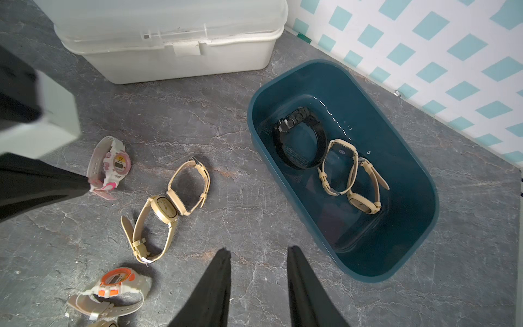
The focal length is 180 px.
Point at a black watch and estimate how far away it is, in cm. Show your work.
Pixel: (302, 115)
Edge pixels: (285, 116), (317, 166)
Apparent size = √((317 - 285)² + (166 - 116)²) = 59 px
True size ≈ 8.4 cm
Depth = focal length · true size / apparent size = 180 · 8.4 / 59 = 25.6 cm
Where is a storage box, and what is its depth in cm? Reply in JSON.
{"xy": [144, 41], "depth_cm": 21.2}
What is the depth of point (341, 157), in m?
0.29
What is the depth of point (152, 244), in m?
0.23
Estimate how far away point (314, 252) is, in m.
0.25
